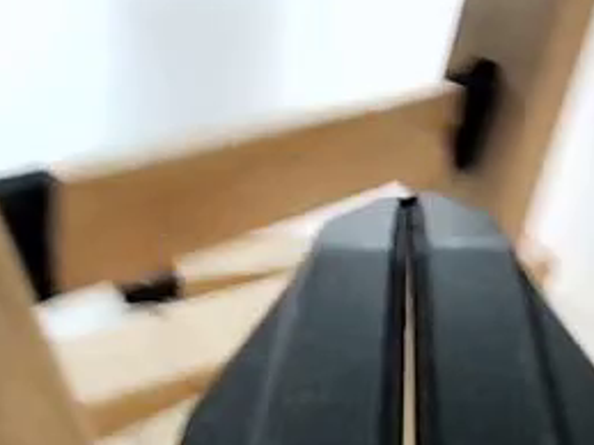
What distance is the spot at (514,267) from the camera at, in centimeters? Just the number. 7.5
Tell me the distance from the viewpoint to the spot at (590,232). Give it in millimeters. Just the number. 353
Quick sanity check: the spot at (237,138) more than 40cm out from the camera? no
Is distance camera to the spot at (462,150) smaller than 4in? no
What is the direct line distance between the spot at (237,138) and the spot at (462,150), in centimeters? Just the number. 8.3
